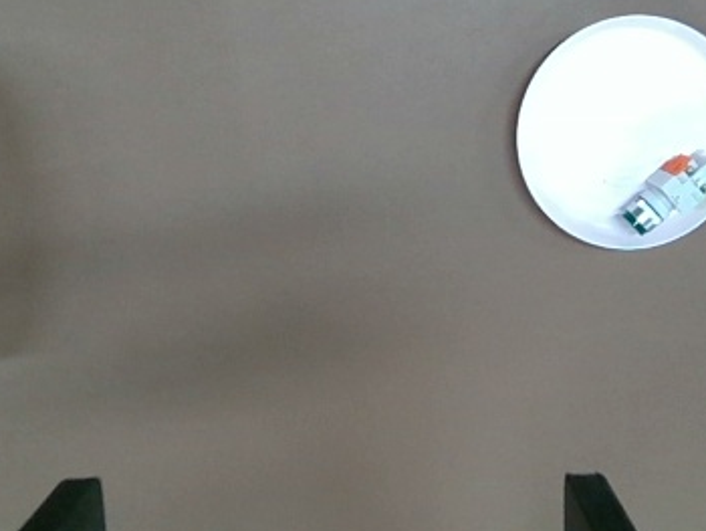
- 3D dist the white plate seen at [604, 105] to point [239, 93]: 29.1 centimetres.
